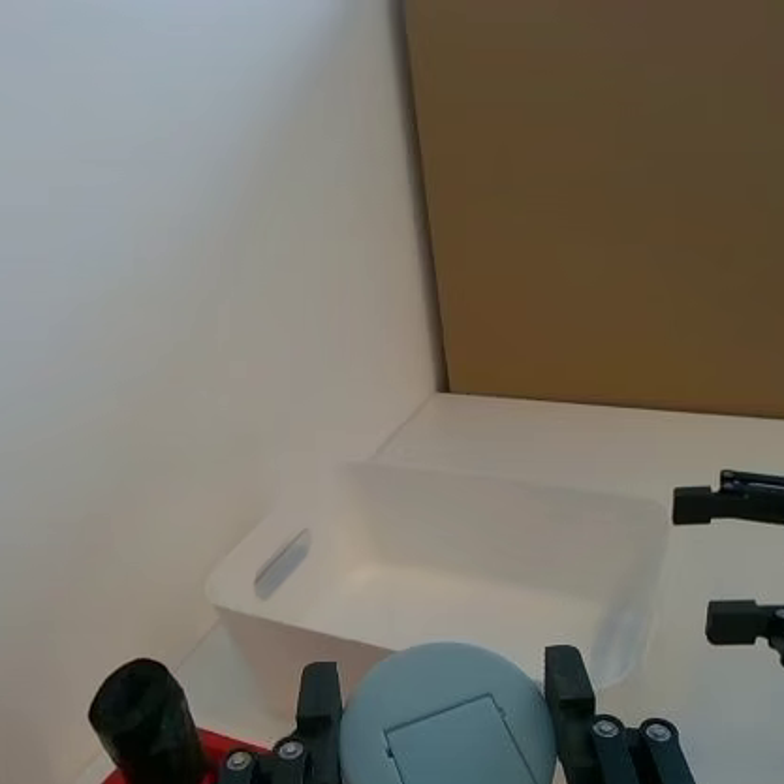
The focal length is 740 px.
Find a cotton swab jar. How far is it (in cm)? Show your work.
Location: (442, 766)
Endpoints: (341, 753), (551, 731)
Apparent span = sqrt((551 - 341)^2 + (753 - 731)^2) = 211 px
True span ≈ 4.7 cm
Depth = focal length * true span / apparent span = 740 * 4.7 / 211 = 16.5 cm
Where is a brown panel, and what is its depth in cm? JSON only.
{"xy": [713, 205], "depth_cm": 78.0}
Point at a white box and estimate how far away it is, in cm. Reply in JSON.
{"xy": [431, 564], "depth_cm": 65.6}
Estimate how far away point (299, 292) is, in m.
0.729
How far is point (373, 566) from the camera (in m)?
0.678
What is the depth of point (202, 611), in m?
0.642
